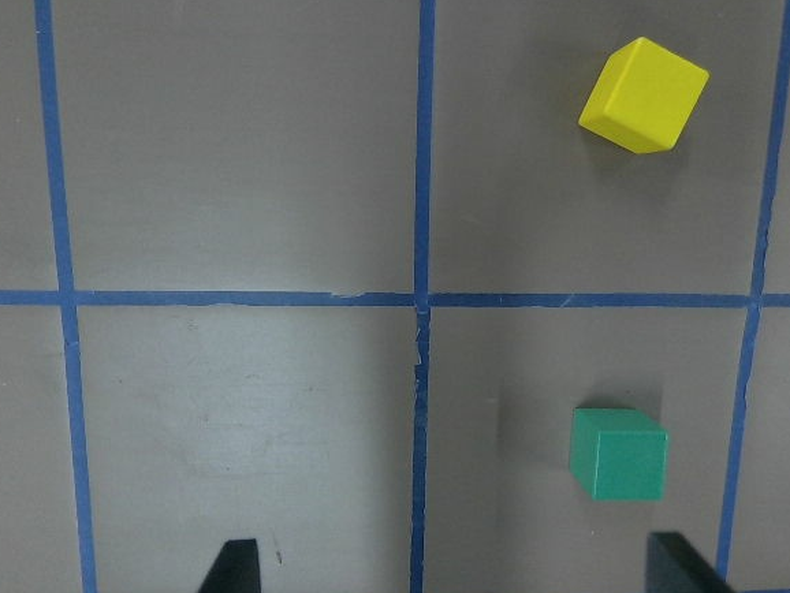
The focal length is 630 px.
Q: How broad is the green cube? Give it in centimetres.
A: Around 6.6 centimeters.
Q: Let me know the depth of the green cube. Give it in centimetres.
A: Around 42.1 centimeters.
